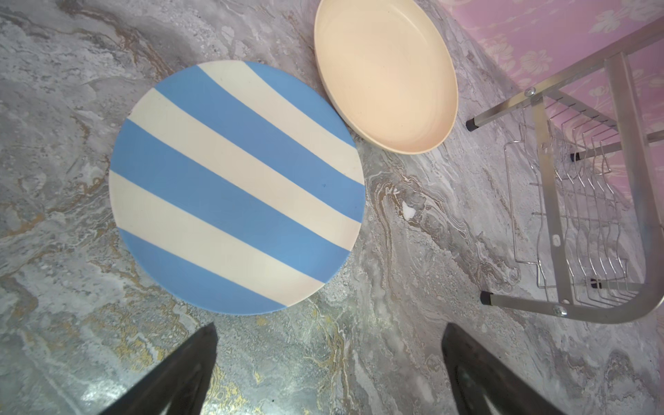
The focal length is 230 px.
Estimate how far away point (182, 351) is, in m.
0.075
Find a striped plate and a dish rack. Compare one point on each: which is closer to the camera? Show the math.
Striped plate: pixel (236, 180), depth ≈ 19.8 cm
Dish rack: pixel (593, 291), depth ≈ 42.9 cm
Comparison: 19.8 < 42.9
Closer: striped plate
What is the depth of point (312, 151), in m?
0.231
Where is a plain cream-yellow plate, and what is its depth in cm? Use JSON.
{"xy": [386, 68], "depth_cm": 29.1}
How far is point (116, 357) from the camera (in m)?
0.154
